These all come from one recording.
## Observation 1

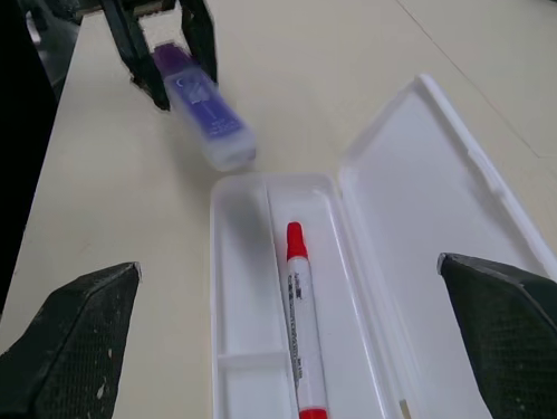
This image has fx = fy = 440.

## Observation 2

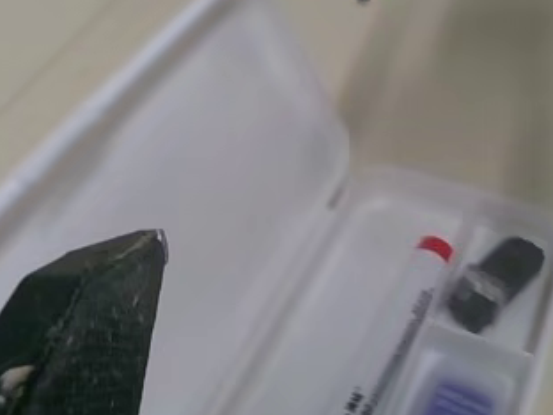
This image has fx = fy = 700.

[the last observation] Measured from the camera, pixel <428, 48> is 33.6 centimetres away.
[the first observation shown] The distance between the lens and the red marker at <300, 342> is 22.8 centimetres.
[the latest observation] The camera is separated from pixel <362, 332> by 24.0 centimetres.
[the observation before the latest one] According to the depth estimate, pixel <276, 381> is 22.5 centimetres from the camera.
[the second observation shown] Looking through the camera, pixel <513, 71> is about 31.7 centimetres away.
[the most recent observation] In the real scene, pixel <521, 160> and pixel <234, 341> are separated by 14.0 centimetres, point to point.
